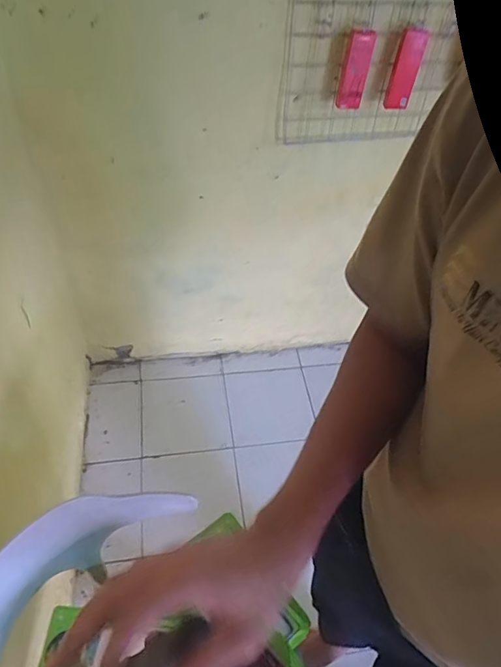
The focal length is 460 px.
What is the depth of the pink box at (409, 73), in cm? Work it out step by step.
Edge pixels: (418, 27), (393, 110)
Physical size: about 19.5 cm
Size in pixels = sqrt((418 - 393)^2 + (110 - 27)^2) = 87 px
Distance = focal length * physical size / size in pixels = 460 * 19.5 / 87 = 103.1 cm
